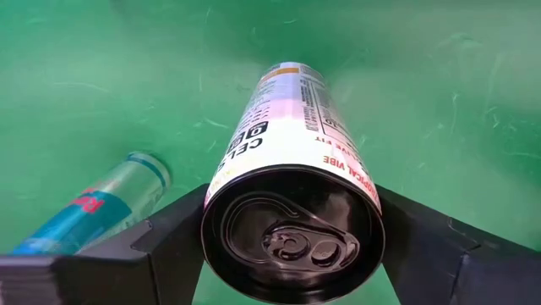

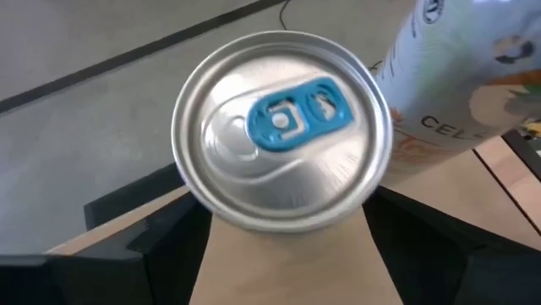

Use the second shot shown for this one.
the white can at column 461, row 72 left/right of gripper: right
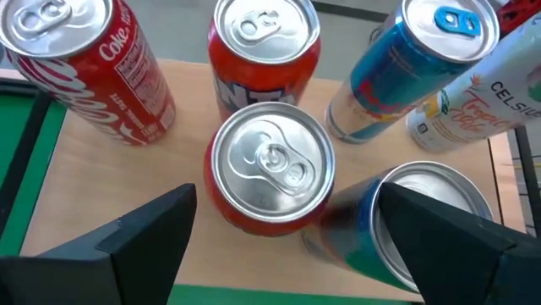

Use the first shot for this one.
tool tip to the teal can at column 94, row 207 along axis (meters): 0.073
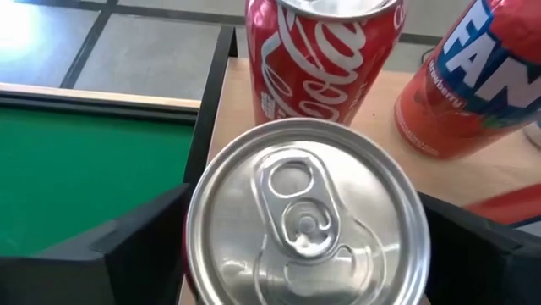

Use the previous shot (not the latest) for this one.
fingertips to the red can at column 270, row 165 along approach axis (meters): 0.013
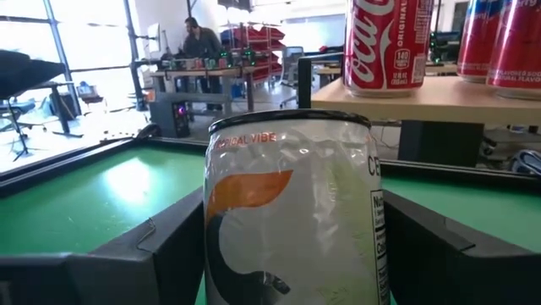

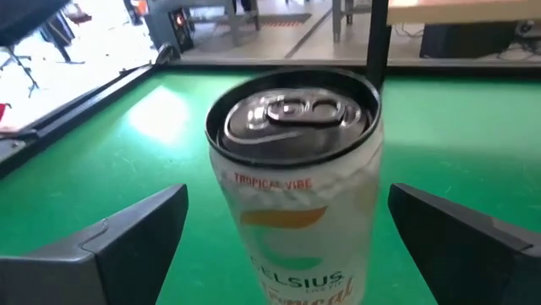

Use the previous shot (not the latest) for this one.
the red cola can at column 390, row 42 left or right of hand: right
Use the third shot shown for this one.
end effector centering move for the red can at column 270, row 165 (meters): 0.010 left, then 0.008 up
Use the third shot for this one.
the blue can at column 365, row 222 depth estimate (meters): 0.108
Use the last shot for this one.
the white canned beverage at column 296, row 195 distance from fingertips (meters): 0.029
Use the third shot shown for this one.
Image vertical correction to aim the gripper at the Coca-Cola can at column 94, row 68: up
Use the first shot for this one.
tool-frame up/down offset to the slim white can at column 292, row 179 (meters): 0.022 up
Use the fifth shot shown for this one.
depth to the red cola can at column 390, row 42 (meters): 0.199
